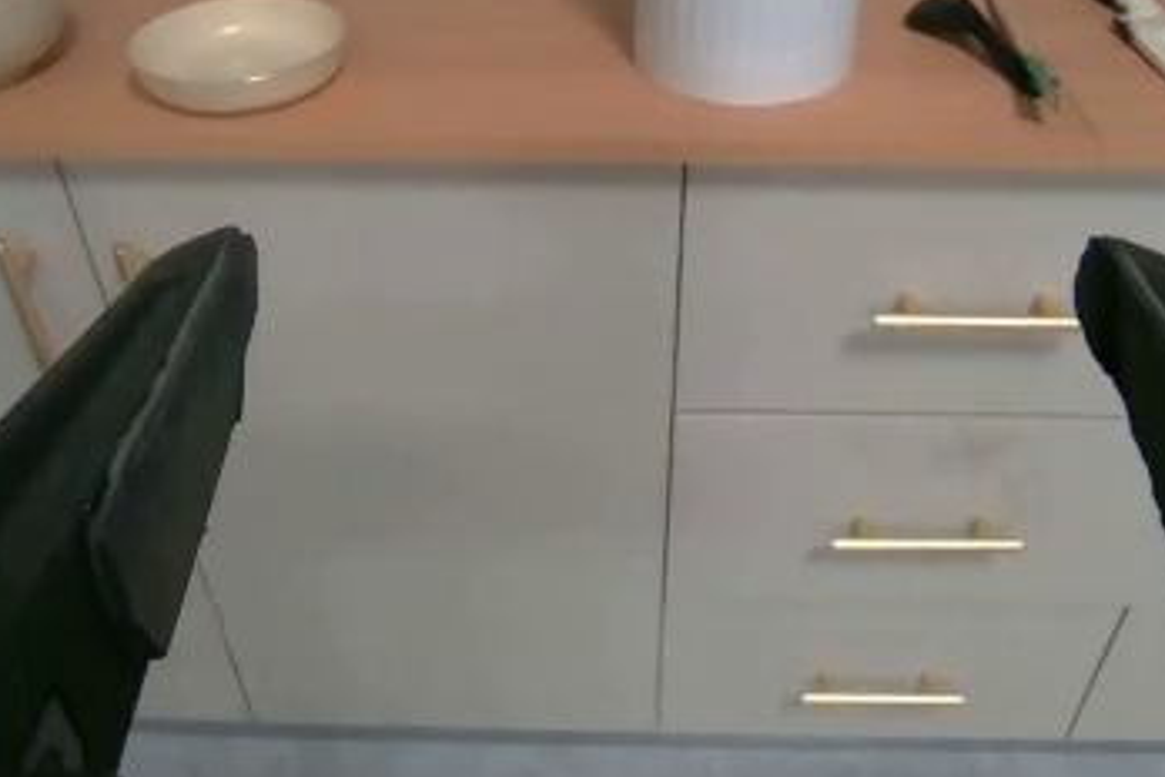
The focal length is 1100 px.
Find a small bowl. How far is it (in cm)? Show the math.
Position in the image: (192, 48)
Edge pixels: (128, 53), (343, 53)
Size in the image = 343 - 128 = 215 px
True size ~ 13.5 cm
Depth = focal length * true size / size in the image = 1100 * 13.5 / 215 = 69.1 cm
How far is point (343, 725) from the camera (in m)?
1.047
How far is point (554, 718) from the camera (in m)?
1.014
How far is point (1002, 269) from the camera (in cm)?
68.7
